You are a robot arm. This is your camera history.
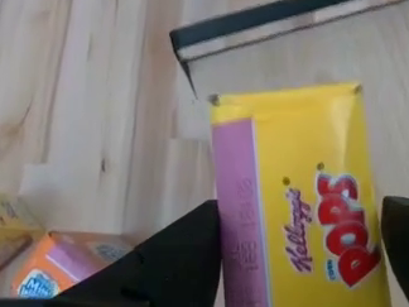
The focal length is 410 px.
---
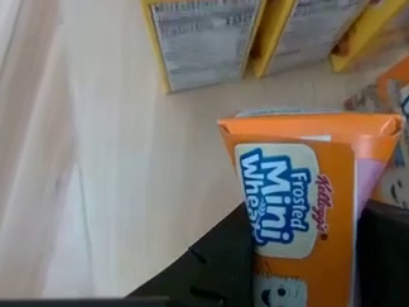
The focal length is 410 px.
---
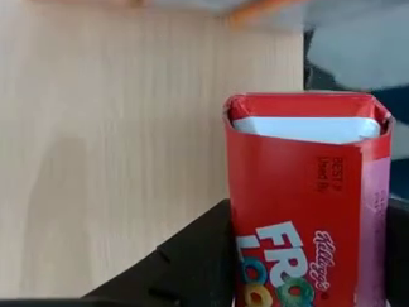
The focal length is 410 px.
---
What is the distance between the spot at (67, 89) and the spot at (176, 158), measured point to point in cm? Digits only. 5.9
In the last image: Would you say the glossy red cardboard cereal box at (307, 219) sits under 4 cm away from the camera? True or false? False.
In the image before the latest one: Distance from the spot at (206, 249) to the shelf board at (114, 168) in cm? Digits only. 15.4
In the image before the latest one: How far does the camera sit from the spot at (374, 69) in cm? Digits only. 22.2
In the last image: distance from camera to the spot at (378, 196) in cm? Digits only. 8.1
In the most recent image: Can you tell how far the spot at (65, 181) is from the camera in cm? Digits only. 19.2
